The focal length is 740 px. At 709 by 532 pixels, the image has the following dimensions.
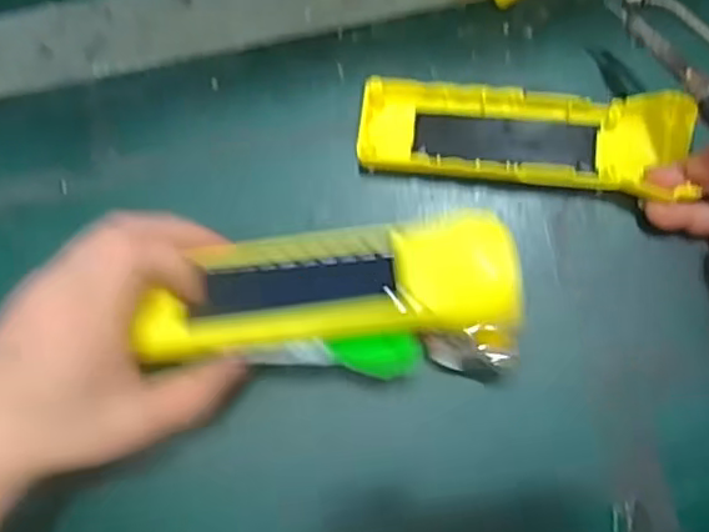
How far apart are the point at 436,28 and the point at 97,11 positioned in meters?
0.177

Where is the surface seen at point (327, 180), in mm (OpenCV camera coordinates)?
(-12, -43, 385)

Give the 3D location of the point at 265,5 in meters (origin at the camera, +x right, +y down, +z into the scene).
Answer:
(-0.044, -0.135, 0.399)

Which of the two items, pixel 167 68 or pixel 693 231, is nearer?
pixel 693 231

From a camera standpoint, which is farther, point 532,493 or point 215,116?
point 215,116

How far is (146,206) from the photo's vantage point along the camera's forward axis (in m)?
0.395

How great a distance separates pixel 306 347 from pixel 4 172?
0.195m

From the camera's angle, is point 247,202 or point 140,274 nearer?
point 140,274

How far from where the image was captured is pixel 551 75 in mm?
382

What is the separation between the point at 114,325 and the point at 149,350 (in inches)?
0.89

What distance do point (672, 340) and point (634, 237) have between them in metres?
0.055

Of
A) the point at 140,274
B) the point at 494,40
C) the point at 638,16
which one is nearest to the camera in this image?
the point at 140,274

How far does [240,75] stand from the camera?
396 mm

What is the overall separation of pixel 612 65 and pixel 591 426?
7.26 inches

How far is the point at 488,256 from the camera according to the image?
306 mm

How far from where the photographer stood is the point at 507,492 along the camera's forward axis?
1.155ft

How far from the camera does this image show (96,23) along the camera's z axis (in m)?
0.406

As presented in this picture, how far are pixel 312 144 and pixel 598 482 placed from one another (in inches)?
8.78

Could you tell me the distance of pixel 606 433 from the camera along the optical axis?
1.153 ft

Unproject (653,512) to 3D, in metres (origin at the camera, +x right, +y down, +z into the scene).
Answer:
(0.148, 0.121, 0.346)

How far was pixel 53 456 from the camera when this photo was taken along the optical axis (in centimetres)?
29.6

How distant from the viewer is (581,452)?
1.152 feet

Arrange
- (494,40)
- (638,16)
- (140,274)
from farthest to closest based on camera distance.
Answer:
(494,40) > (638,16) > (140,274)
